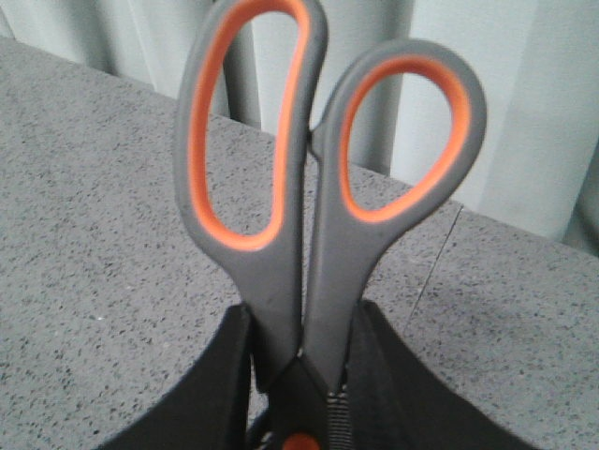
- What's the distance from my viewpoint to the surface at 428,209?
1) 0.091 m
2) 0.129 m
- 2
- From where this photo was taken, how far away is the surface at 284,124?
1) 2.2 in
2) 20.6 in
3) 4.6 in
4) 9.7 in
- 3
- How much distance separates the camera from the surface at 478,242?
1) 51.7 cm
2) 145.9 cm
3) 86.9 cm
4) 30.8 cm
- 4
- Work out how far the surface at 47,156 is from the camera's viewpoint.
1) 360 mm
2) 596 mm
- 1
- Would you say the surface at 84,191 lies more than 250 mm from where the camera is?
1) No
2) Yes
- 2
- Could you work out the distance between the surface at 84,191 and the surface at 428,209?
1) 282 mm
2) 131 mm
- 1
